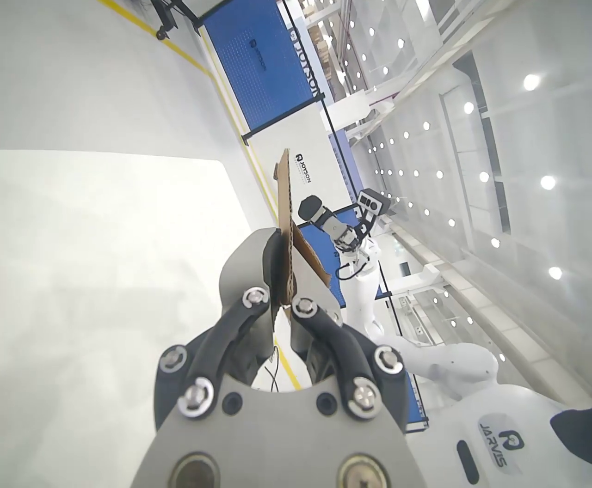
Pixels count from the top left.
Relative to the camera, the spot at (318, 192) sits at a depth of 3.03 m.
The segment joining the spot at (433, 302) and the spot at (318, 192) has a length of 5.04 m.
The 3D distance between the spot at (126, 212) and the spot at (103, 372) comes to 0.24 m.
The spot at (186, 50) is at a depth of 2.23 m.
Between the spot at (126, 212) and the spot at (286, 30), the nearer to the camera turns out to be the spot at (126, 212).
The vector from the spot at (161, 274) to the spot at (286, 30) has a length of 3.40 m.
